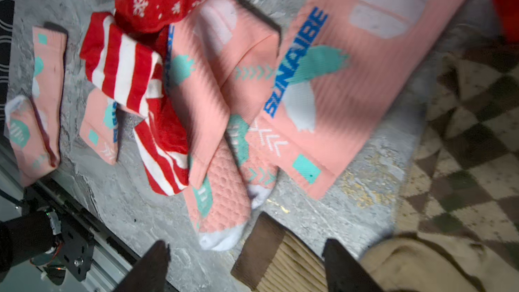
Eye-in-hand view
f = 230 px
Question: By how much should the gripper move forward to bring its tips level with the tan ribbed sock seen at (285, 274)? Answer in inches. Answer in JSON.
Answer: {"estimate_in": 2.8}

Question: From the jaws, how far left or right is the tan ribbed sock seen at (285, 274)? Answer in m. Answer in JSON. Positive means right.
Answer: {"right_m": 0.033}

